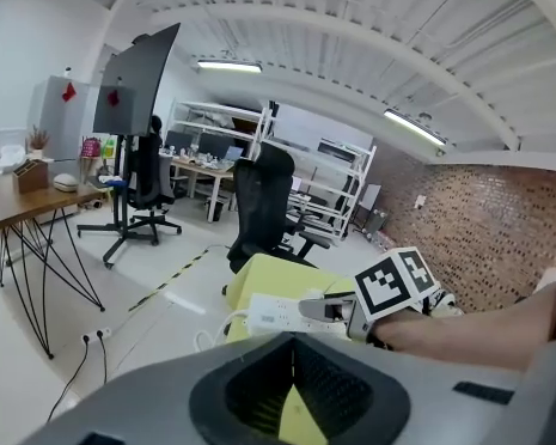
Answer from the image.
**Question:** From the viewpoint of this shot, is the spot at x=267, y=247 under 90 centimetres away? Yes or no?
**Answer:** No.

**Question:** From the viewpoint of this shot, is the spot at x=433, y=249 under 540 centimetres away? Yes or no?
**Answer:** Yes.

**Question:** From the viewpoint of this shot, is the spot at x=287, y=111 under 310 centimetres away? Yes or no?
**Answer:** No.

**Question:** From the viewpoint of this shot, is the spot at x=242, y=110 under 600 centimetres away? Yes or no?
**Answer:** Yes.

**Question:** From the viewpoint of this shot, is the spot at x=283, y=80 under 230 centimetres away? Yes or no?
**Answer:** No.

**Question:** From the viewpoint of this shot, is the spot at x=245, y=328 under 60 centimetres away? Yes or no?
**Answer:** Yes.

